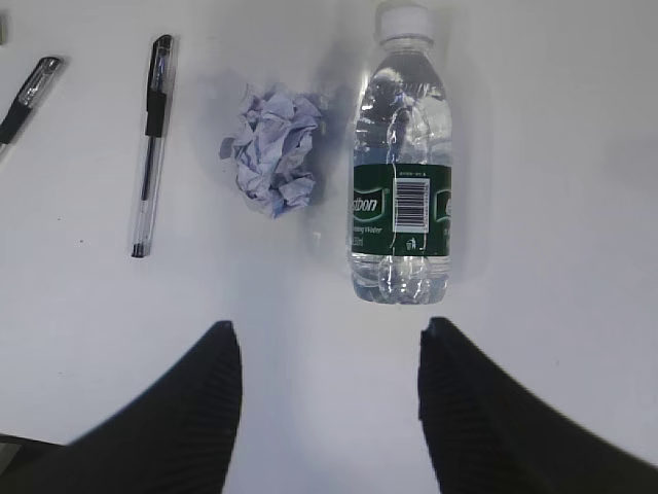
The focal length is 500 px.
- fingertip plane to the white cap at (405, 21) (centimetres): 22
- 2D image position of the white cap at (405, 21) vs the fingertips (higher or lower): higher
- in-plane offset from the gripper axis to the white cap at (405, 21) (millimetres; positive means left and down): [-52, -60]
